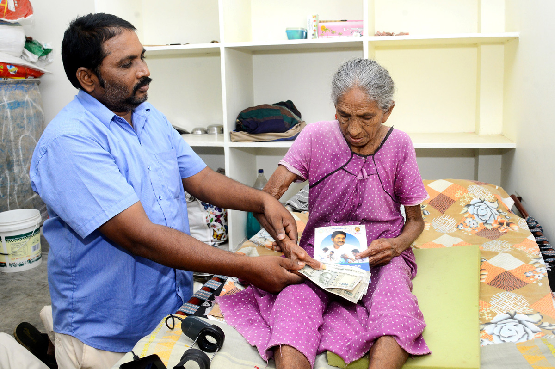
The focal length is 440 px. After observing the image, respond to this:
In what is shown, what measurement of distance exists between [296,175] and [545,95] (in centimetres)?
153

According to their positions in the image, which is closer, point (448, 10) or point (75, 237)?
point (75, 237)

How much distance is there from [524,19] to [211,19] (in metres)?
2.41

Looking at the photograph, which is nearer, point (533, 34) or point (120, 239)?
point (120, 239)

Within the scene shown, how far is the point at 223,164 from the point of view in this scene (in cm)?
416

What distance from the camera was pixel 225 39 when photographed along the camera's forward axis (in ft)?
10.6

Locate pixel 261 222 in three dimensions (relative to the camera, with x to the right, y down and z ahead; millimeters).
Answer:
(-76, 180, 2117)

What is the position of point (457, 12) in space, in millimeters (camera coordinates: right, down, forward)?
(1386, -1322, 3406)

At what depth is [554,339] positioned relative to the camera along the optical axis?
5.26 ft

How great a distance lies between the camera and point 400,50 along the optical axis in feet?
11.8

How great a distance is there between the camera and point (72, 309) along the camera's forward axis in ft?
5.69

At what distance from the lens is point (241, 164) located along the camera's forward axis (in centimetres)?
366

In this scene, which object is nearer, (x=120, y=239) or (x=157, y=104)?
(x=120, y=239)

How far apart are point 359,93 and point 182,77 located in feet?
8.30

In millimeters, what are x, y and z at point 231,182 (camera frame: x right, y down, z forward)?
(-225, -8, 2188)

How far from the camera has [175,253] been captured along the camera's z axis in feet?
5.33

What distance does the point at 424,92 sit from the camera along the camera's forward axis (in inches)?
142

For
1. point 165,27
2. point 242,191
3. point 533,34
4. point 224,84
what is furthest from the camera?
point 165,27

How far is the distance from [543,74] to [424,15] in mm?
1226

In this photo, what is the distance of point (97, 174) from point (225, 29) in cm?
204

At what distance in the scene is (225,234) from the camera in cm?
366

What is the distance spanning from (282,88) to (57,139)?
8.45 feet

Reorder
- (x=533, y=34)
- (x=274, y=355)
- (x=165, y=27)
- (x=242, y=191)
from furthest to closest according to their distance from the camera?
(x=165, y=27)
(x=533, y=34)
(x=242, y=191)
(x=274, y=355)
